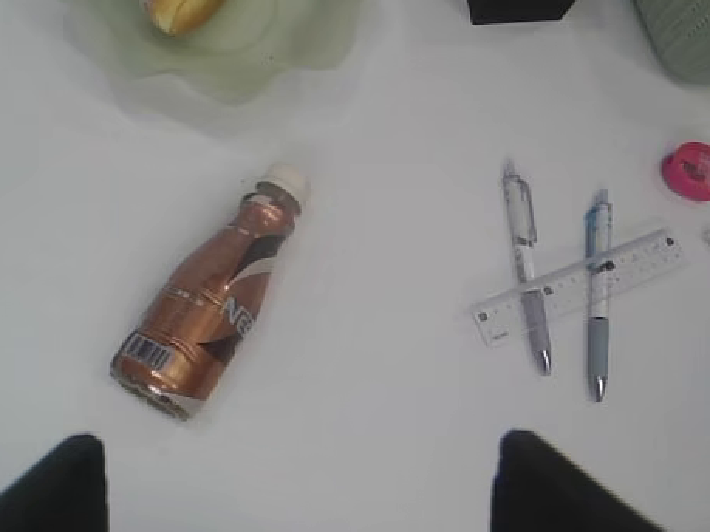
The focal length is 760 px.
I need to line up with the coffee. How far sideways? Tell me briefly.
Maybe 4.7cm to the left.
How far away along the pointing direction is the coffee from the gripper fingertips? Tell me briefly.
Roughly 29.0cm.
